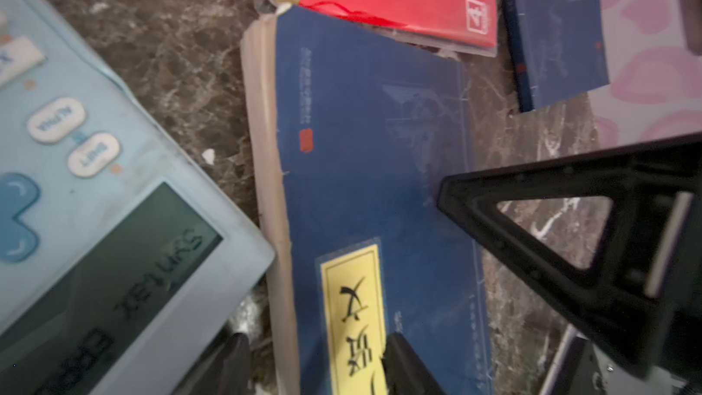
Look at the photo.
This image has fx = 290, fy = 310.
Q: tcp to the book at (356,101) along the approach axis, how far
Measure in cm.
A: 5.4 cm
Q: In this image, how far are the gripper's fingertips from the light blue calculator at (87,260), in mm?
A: 68 mm
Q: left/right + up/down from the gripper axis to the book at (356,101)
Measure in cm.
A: right: 1.8 cm, up: 6.3 cm
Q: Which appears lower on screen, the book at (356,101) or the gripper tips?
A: the gripper tips
